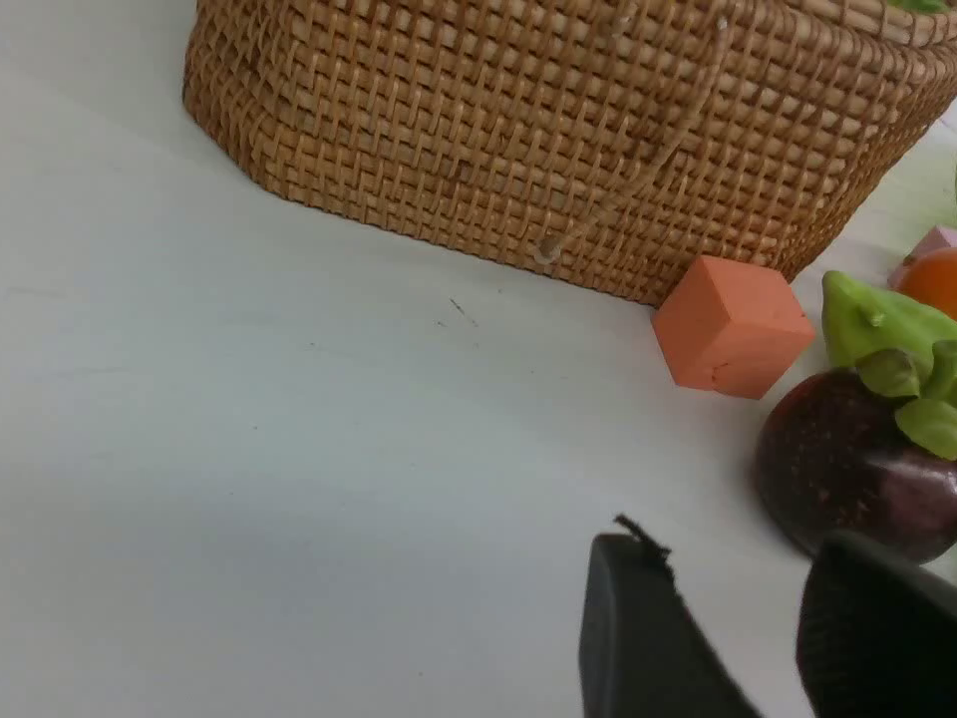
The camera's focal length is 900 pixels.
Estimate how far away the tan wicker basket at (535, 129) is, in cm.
31.7
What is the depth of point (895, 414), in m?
0.260
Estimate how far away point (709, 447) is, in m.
0.318
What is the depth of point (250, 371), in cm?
26.5
